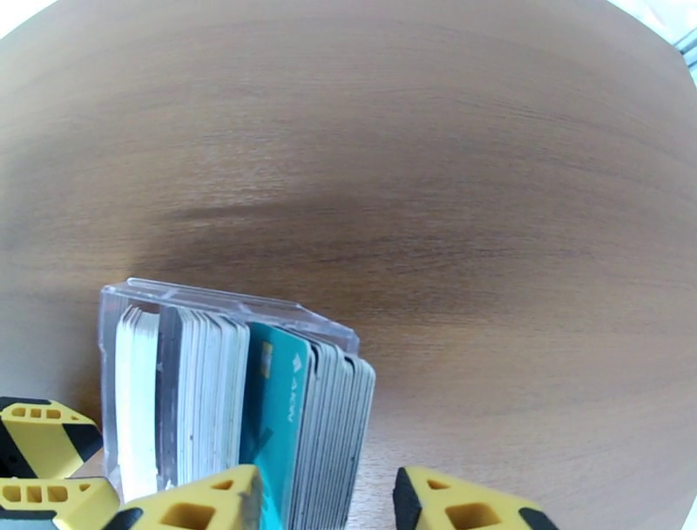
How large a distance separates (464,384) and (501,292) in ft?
0.16

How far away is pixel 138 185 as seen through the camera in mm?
167

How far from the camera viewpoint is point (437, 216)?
0.17 metres

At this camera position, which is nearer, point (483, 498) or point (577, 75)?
point (483, 498)

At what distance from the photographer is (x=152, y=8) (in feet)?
0.55

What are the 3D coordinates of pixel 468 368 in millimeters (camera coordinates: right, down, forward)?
(62, 40, 170)

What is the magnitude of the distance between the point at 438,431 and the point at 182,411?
12.4 cm

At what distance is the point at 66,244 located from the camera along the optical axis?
0.545 feet

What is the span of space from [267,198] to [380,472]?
0.483 ft

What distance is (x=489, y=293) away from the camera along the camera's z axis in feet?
0.56

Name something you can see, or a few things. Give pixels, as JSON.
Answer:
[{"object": "raised teal card", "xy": [280, 392]}]

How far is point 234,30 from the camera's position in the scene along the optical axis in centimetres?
16.9

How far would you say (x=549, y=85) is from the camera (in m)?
0.17

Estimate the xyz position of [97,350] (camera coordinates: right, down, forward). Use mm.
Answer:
(-137, 35, 167)

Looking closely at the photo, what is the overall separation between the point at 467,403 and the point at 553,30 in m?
0.26

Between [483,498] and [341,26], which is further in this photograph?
[341,26]

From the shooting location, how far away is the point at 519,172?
172 millimetres
